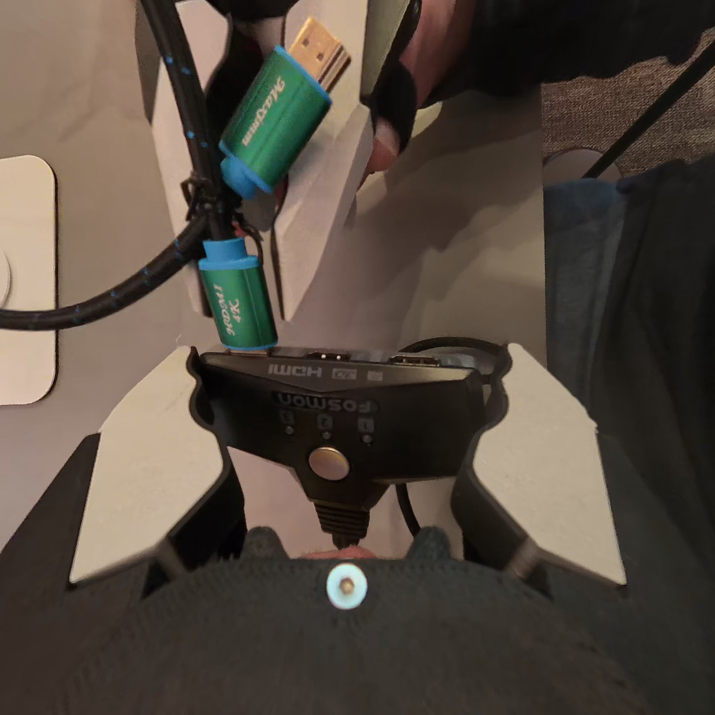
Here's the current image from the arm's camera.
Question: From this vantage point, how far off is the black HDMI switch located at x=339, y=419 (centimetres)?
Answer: around 9.9 centimetres

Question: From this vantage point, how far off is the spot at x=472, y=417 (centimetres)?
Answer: around 9.2 centimetres

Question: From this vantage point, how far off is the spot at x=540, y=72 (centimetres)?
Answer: around 20.6 centimetres

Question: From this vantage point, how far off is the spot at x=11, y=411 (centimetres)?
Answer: around 28.2 centimetres

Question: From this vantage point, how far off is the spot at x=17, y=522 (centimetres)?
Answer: around 27.6 centimetres

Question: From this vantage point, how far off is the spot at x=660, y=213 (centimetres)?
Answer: around 24.1 centimetres

